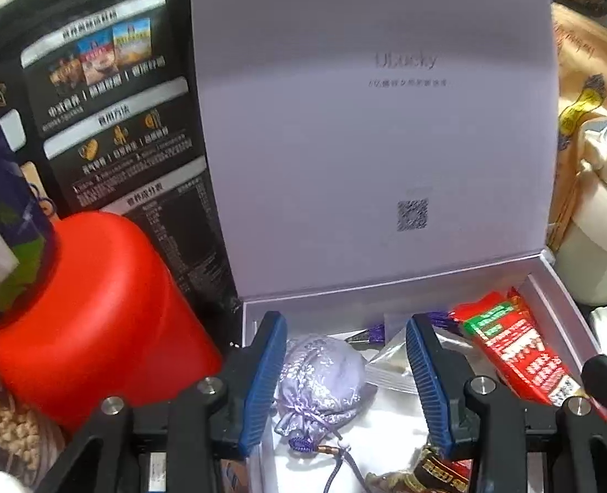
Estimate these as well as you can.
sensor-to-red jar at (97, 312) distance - 103 millimetres
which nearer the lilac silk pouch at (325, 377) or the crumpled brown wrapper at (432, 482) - The crumpled brown wrapper
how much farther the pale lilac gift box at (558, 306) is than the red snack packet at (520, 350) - 26 millimetres
